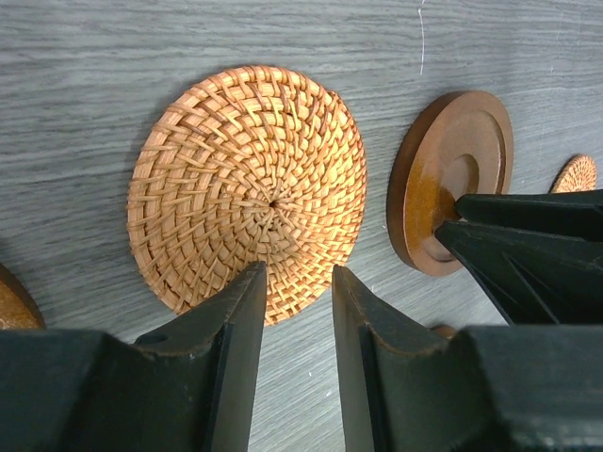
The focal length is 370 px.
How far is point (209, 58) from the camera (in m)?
0.122
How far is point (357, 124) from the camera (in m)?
0.168
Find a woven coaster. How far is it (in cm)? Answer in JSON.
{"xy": [250, 171], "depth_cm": 13.6}
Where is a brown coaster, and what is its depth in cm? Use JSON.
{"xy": [455, 153], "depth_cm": 20.4}
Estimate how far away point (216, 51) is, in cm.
12.3
